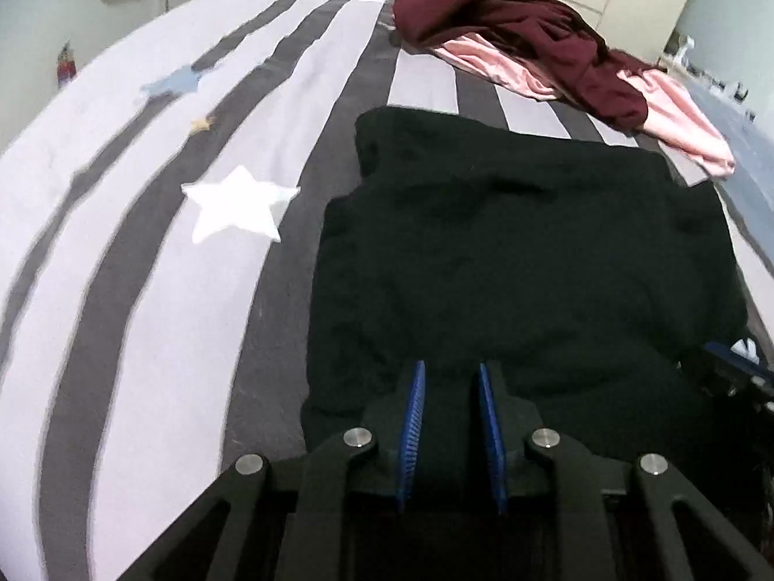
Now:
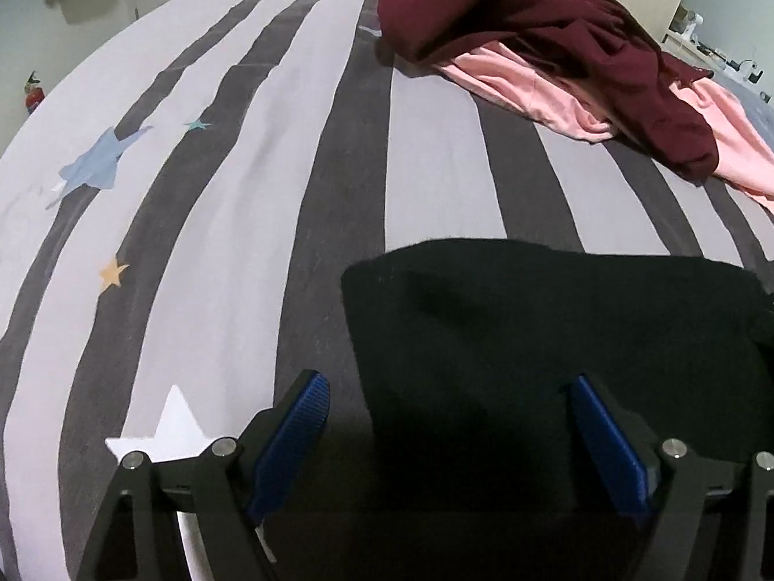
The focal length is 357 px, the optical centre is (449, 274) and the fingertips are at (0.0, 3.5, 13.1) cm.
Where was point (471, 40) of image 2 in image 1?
[456, 31]
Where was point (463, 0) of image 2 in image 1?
[453, 4]
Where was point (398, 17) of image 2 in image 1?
[405, 14]
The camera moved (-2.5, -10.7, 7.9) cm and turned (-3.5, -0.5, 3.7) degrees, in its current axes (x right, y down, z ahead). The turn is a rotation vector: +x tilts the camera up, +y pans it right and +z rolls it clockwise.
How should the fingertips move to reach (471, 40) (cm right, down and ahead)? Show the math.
In image 1: (456, 31)
Lens distortion: too large to triangulate
Depth by eye ≈ 23.5 cm
Right of the camera ≈ 1.7 cm
Down from the camera ≈ -18.3 cm
Offset = (right, down, depth) − fingertips = (1.7, -18.3, 23.5) − (0.0, 3.5, 13.1) = (1.7, -21.8, 10.4) cm
If I closed now, would that point be between the fingertips? no
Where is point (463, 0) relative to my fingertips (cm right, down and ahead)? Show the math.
In image 1: (453, 4)
Lens distortion: too large to triangulate
Depth by eye ≈ 20.9 cm
Right of the camera ≈ 1.0 cm
Down from the camera ≈ -20.5 cm
Offset = (right, down, depth) − fingertips = (1.0, -20.5, 20.9) − (0.0, 3.5, 13.1) = (1.0, -24.0, 7.8) cm
If I closed now, would that point be between the fingertips? no
